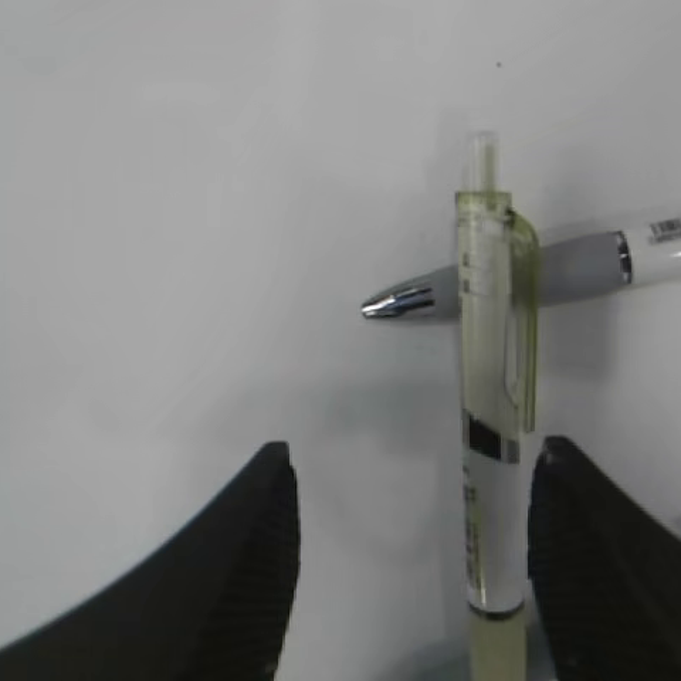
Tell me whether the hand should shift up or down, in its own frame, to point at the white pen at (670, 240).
up
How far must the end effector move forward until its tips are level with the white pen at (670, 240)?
0.031 m
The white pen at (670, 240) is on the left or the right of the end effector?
right
